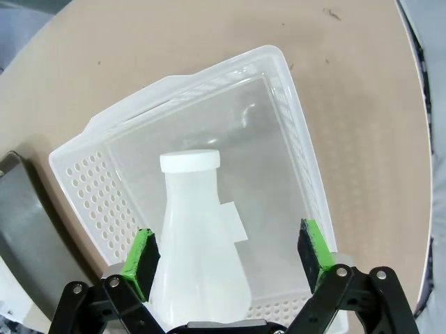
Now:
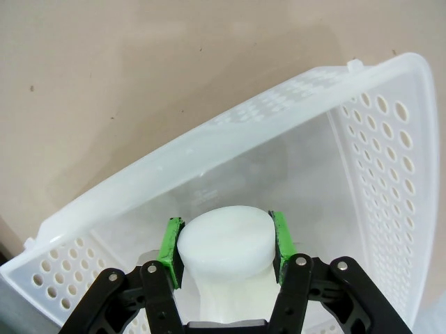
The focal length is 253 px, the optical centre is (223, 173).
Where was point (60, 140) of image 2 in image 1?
[109, 96]
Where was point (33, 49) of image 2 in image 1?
[104, 40]
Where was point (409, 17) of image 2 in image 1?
[344, 36]
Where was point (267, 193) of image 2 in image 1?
[229, 150]
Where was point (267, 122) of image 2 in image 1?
[195, 76]
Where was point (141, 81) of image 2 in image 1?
[162, 68]
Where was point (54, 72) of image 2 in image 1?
[114, 56]
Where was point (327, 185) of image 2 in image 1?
[272, 152]
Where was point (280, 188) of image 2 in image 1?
[237, 147]
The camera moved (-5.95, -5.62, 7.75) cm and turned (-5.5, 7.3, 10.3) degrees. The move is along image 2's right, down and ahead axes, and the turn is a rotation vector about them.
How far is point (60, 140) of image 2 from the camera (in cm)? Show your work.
Same point in image 1: (109, 96)
Lens distortion: too large to triangulate
Estimated depth ≈ 13.6 cm
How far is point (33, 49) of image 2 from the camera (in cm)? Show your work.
Same point in image 1: (104, 40)
Lens distortion: too large to triangulate
Estimated depth ≈ 10.6 cm
